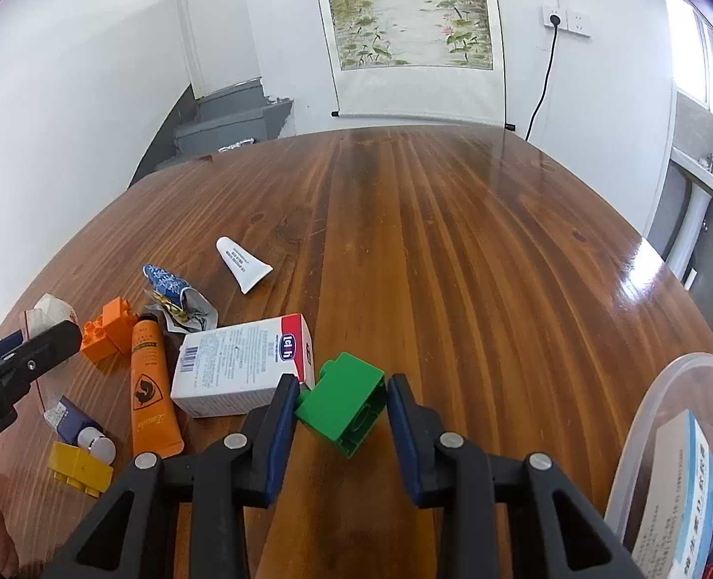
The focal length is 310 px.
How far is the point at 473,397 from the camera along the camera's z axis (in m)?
0.14

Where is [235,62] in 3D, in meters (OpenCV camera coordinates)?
(-0.698, -1.384, 1.373)

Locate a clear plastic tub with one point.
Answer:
[666,413]

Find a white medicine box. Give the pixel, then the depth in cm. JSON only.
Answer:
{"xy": [242, 358], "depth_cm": 14.6}

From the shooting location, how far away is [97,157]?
1147 millimetres

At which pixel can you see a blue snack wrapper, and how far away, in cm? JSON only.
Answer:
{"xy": [168, 284], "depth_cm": 18.0}

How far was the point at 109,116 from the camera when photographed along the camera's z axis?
43.96 inches

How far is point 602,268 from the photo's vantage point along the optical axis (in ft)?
0.68

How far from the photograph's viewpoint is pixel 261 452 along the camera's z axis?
6.9cm

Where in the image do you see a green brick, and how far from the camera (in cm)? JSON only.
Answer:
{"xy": [342, 403], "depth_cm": 10.2}

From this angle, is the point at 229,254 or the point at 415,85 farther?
the point at 415,85

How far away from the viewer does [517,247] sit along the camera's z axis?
23.9 centimetres

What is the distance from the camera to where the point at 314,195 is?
0.35m

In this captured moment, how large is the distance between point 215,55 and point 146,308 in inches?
80.40

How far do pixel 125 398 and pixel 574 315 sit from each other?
31.8 centimetres

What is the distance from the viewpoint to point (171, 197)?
45.7 centimetres

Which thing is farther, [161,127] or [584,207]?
[161,127]

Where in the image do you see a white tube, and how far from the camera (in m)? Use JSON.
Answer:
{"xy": [242, 264], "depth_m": 0.233}

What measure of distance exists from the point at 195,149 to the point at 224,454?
81.12 inches

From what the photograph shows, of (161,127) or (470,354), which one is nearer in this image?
(470,354)

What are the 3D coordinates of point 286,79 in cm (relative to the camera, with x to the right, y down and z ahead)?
(-33.2, -106.4, 125.4)

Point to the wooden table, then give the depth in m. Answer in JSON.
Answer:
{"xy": [447, 244], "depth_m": 0.248}

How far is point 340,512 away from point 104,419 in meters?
0.17
